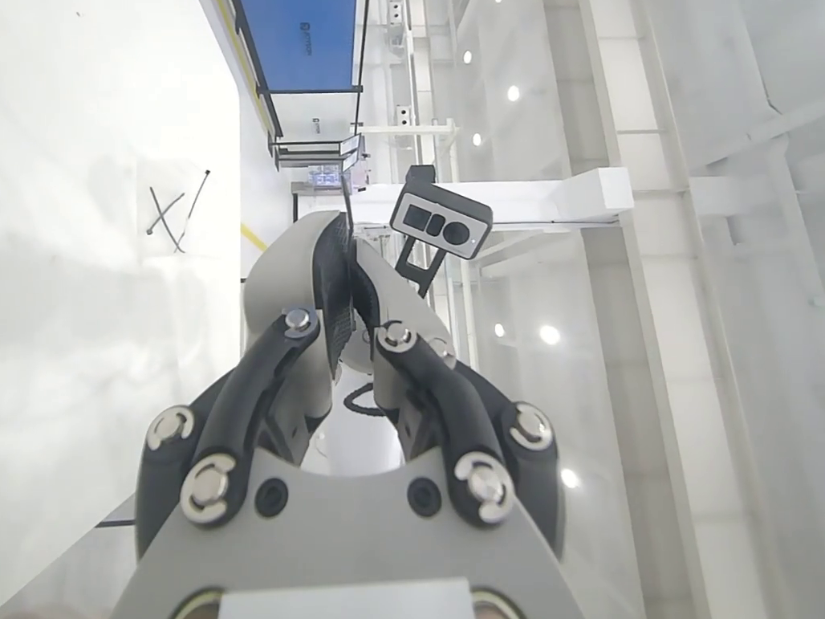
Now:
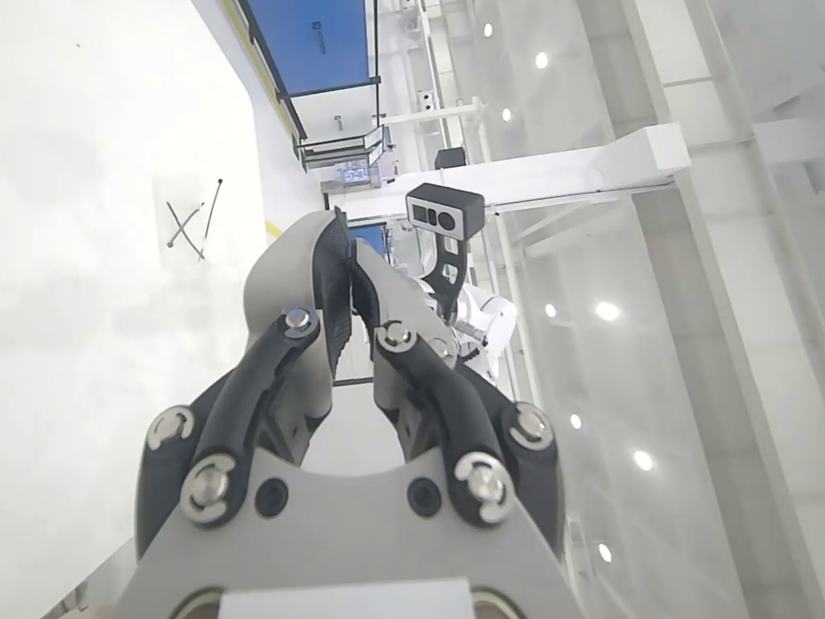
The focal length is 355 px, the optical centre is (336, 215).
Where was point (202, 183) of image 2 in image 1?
[187, 172]
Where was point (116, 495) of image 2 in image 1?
[69, 492]
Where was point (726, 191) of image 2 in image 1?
[661, 234]
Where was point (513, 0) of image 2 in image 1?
[493, 33]
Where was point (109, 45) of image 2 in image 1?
[111, 17]
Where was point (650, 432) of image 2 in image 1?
[578, 452]
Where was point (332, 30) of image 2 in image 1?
[321, 34]
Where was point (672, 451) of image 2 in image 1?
[595, 471]
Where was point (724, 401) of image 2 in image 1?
[643, 425]
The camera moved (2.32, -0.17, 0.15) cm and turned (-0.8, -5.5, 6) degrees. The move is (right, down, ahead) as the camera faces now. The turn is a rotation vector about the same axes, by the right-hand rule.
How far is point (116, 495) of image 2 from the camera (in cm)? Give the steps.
Match in image 1: (69, 492)
Lens distortion: small
With the camera's turn undone = (69, 492) rotated by (0.8, 5.5, -6) degrees = (149, 491)
Shift in x = 149 − 116 = 33 px
Pixels from centre = 149 − 336 = -187 px
Depth = (focal length × move right − pixels from centre × move ahead) / shift = (355 × 2.32 − (-187) × 0.15) / 33 = (823.6 − (-28.05)) / 33 = 851.65 / 33 = 25.8 cm
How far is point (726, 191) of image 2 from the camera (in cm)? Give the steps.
Match in image 1: (661, 234)
Lens distortion: small
With the camera's turn undone = (661, 234) rotated by (0.8, 5.5, -6) degrees = (730, 191)
Shift in x = 730 − 726 = 4 px, too small to triangulate
Depth by eye ≈ 184.7 cm
